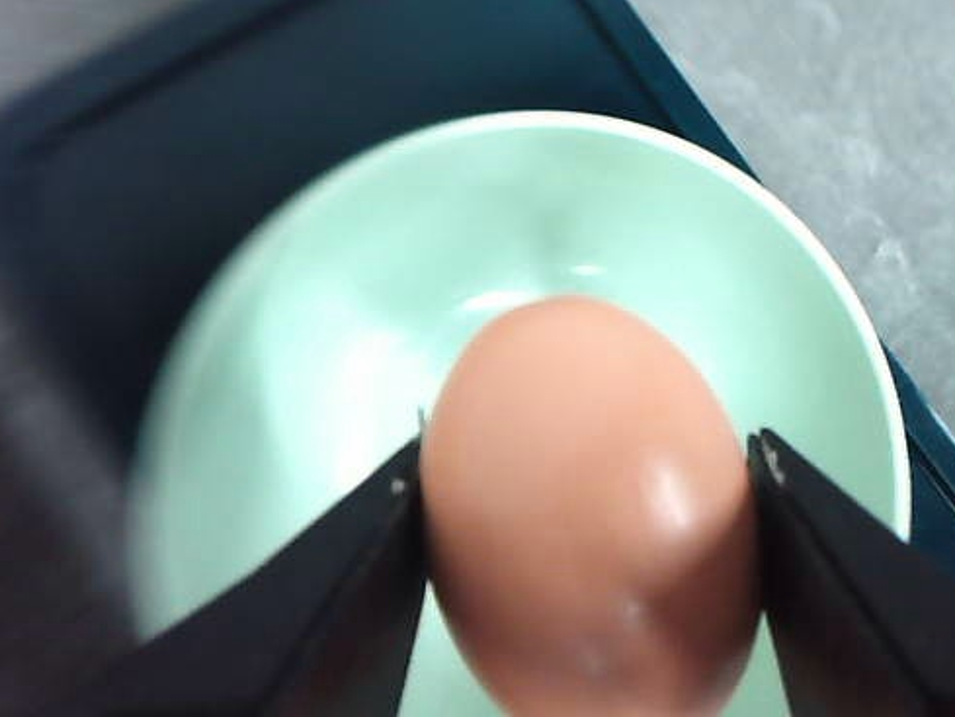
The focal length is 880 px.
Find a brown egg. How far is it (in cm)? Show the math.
Pixel: (586, 481)
Edges: (426, 514), (750, 499)
Size in pixels = √((750 − 426)² + (514 − 499)²) = 324 px
Real size ≈ 3.9 cm
Distance from the camera = focal length × real size ÷ size in pixels = 880 × 3.9 ÷ 324 = 10.6 cm
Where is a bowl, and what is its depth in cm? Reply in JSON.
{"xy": [309, 360], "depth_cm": 18.1}
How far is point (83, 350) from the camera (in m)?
0.200
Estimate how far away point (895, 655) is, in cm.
7.6
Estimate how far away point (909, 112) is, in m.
0.254
